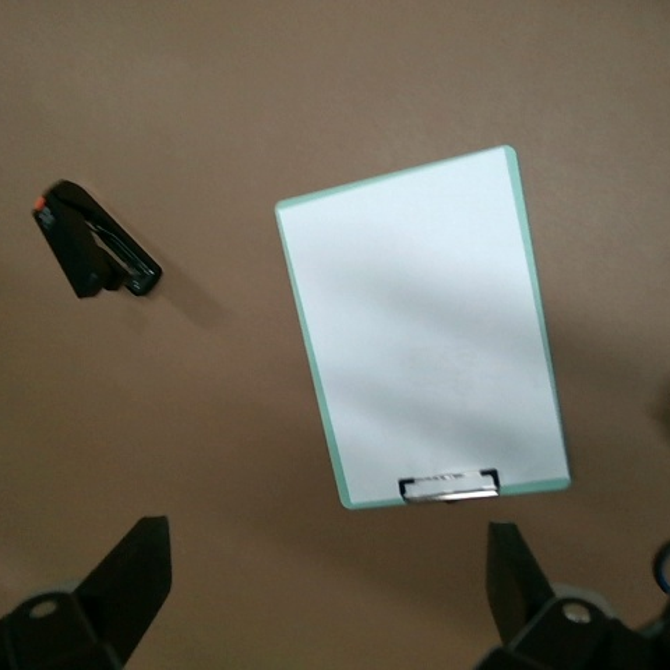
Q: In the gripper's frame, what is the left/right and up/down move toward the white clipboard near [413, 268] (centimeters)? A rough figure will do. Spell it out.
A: five centimetres to the right, eight centimetres up
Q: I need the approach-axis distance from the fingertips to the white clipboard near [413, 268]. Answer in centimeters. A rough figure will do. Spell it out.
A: thirty-four centimetres
